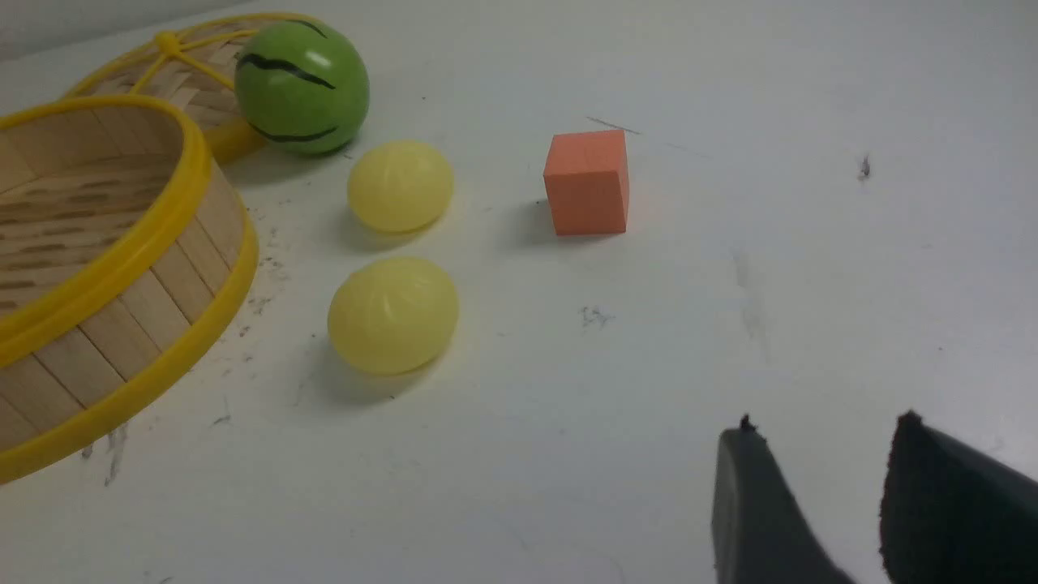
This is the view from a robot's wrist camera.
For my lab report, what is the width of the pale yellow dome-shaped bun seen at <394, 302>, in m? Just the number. 0.052
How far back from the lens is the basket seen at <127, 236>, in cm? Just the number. 30.5
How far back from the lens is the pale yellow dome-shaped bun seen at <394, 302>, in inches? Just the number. 11.4
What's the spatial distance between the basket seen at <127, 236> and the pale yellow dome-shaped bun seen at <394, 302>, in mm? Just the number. 117
